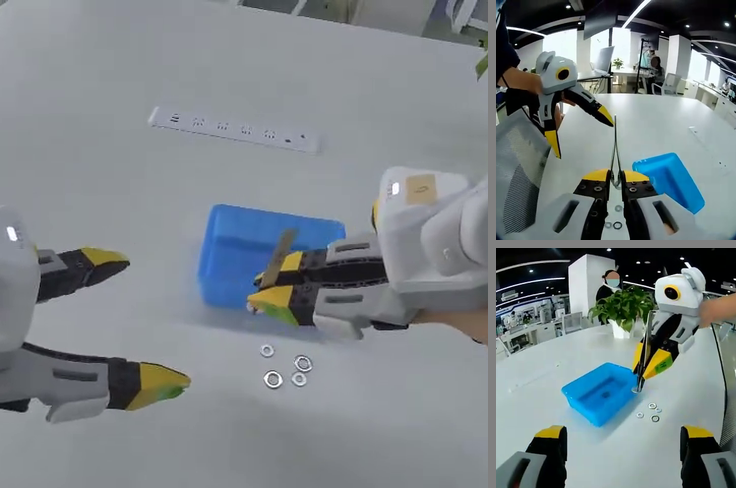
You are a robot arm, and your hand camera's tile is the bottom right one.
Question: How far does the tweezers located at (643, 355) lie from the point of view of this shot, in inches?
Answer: It's roughly 7 inches from the lens.

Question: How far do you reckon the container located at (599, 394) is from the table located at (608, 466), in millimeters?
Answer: Just about 191 millimeters.

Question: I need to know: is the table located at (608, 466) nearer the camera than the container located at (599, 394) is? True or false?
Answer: True

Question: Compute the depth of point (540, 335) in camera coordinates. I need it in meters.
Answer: That's 2.22 meters.

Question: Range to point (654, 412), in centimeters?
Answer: Point (654, 412) sits about 26 centimeters away.

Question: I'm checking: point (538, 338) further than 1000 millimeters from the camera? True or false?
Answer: True

